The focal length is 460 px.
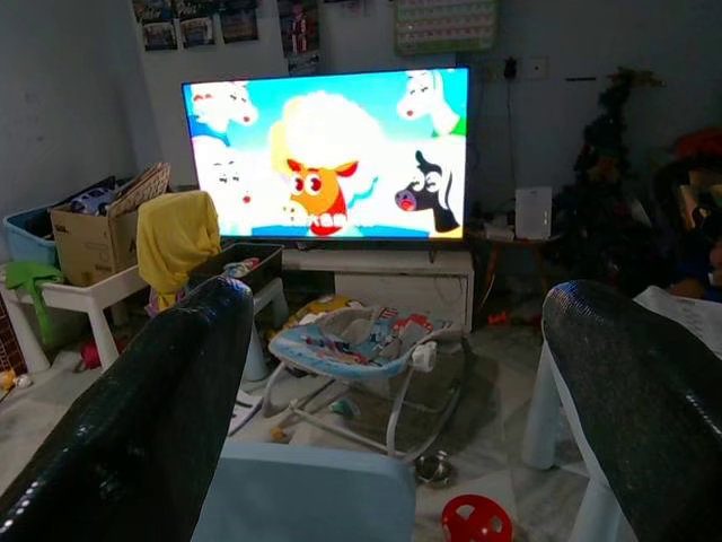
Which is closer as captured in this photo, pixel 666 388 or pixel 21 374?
pixel 666 388

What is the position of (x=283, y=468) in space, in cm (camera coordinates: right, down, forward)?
(-6.9, 18.6, 41.6)

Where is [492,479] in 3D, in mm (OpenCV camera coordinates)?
(331, 527, 1112)

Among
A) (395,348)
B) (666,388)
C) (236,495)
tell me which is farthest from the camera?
(395,348)

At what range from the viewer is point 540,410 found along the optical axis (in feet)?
3.494

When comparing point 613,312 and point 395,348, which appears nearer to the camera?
point 613,312

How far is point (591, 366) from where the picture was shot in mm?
83

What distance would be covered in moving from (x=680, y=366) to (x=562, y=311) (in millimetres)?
28

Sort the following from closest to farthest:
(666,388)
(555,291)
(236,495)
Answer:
1. (666,388)
2. (555,291)
3. (236,495)

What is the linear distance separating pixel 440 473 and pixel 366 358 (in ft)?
1.224

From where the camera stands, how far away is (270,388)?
1226 millimetres

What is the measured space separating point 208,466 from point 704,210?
1638 mm

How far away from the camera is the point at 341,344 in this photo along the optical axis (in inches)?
51.59

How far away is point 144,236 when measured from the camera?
140.8 centimetres

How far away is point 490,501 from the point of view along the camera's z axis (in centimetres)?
98.4

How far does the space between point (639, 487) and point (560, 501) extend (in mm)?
1178

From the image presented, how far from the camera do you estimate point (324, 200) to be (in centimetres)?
180.1

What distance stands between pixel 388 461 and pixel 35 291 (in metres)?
1.486

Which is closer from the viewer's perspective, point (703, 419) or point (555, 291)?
point (703, 419)

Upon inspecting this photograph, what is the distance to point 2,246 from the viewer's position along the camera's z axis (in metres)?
1.578

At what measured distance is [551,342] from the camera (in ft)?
0.331

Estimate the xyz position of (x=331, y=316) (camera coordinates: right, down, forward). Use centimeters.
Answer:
(-8.4, 15.3, 136.5)
